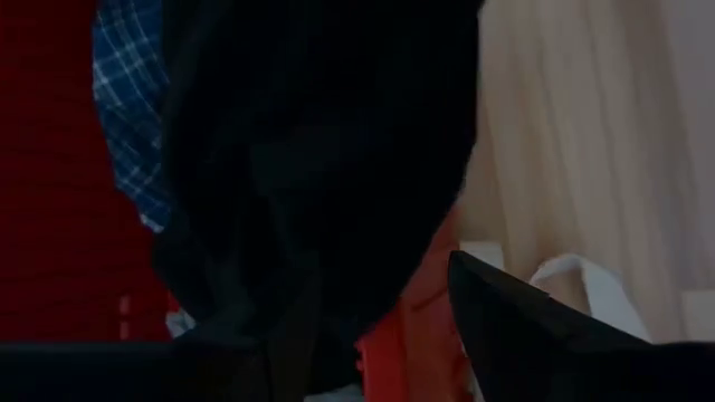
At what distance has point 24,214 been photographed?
0.350 m

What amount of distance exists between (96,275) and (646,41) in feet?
1.905

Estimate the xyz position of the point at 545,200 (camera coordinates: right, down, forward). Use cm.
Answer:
(16.8, -0.3, 32.6)

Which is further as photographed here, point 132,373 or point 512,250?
point 512,250

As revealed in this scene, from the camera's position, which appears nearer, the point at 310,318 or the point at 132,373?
the point at 132,373

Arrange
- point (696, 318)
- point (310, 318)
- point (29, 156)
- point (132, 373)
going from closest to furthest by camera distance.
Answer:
point (132, 373) < point (310, 318) < point (696, 318) < point (29, 156)

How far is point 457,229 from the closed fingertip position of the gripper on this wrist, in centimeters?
26.4

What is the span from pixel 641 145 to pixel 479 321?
0.986ft

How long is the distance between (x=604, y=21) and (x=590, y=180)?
0.140 metres

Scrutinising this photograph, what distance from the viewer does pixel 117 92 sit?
39.2 centimetres

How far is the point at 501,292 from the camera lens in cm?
7.8

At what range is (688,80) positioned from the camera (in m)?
0.284

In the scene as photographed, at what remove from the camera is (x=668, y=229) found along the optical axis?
0.284m

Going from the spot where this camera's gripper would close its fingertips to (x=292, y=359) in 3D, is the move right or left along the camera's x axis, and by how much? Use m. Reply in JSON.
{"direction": "left", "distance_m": 0.024}

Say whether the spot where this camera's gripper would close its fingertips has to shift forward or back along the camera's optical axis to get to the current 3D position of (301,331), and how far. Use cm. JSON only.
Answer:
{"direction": "back", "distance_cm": 3.2}

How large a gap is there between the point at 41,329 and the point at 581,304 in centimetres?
50.0

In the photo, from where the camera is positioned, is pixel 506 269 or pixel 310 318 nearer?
pixel 310 318

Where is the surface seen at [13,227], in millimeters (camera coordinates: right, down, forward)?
(-332, 22, 343)

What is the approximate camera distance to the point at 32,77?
14.54 inches

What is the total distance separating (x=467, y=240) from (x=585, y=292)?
0.107m

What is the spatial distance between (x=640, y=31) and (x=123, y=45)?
496 millimetres

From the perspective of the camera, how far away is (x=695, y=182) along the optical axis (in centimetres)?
27.8

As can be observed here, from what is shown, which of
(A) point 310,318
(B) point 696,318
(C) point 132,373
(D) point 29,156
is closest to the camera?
(C) point 132,373

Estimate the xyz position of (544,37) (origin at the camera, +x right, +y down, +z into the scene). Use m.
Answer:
(0.172, -0.156, 0.335)

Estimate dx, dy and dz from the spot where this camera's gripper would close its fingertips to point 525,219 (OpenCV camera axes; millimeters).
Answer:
(142, -5, 223)

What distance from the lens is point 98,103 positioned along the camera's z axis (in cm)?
39.5

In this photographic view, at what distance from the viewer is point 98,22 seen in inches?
15.10
